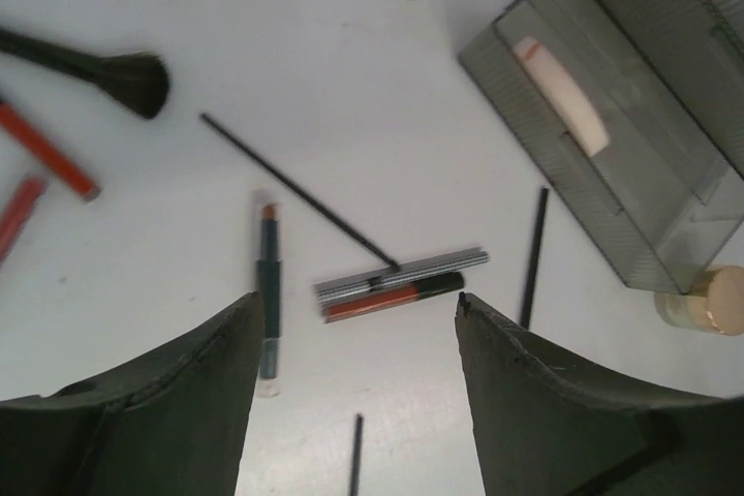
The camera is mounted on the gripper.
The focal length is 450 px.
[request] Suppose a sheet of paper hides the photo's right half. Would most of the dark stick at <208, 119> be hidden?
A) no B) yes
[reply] A
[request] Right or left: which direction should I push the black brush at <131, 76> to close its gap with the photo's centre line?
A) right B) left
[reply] A
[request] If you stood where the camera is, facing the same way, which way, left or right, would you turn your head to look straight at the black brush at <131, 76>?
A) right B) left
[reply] B
